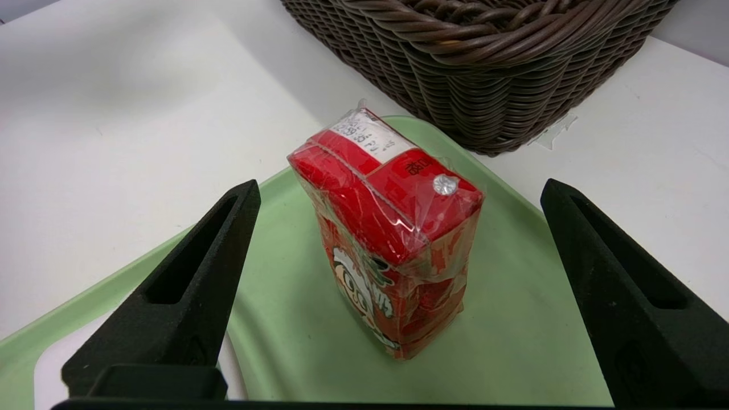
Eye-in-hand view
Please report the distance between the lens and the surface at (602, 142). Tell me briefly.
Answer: It's roughly 0.201 meters from the lens.
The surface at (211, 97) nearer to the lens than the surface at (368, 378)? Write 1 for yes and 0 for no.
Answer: 0
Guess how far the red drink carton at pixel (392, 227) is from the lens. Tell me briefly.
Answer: It's about 0.084 meters away.
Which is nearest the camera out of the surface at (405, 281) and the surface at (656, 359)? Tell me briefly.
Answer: The surface at (656, 359) is nearer the lens.
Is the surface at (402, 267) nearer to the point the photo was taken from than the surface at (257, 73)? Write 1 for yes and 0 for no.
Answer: 1
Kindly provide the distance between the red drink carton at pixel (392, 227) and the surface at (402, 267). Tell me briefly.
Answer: It's about 0.009 meters.
